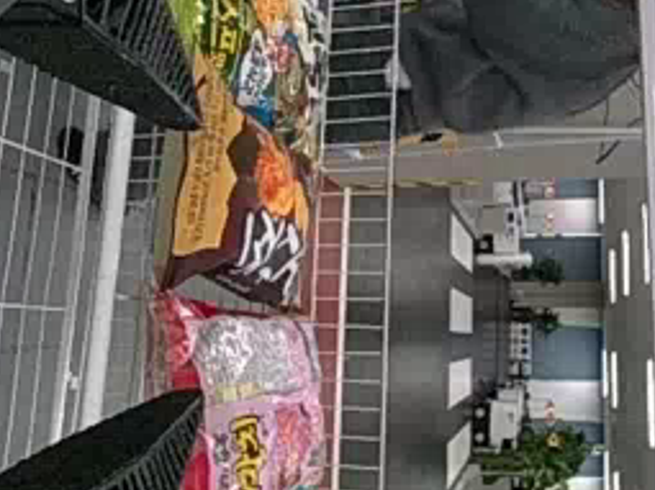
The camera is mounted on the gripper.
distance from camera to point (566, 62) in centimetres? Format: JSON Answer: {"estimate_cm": 101.2}
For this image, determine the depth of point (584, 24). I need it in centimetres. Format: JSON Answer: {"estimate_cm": 98.0}
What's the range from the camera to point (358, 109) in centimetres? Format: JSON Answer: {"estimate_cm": 125.2}
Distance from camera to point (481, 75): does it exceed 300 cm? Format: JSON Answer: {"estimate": false}
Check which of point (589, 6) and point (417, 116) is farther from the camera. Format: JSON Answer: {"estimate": "point (417, 116)"}
